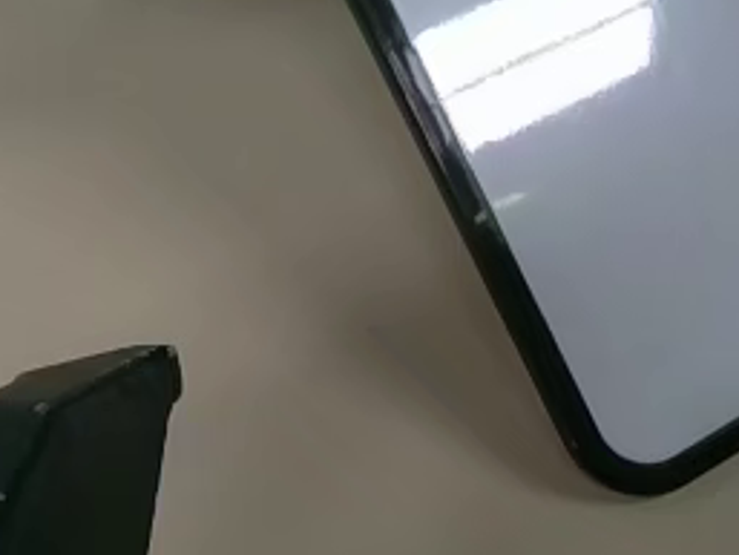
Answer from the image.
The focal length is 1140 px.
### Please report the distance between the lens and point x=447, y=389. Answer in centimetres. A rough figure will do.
I'd say 17 cm.

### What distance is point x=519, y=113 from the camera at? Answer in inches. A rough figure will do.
The camera is 6 in from point x=519, y=113.

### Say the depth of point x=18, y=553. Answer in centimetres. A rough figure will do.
The depth is 7 cm.

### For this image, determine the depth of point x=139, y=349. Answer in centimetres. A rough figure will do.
Depth: 10 cm.

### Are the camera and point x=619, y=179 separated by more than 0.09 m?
Yes

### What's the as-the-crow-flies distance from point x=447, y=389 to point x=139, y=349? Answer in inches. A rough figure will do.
They're about 3 in apart.

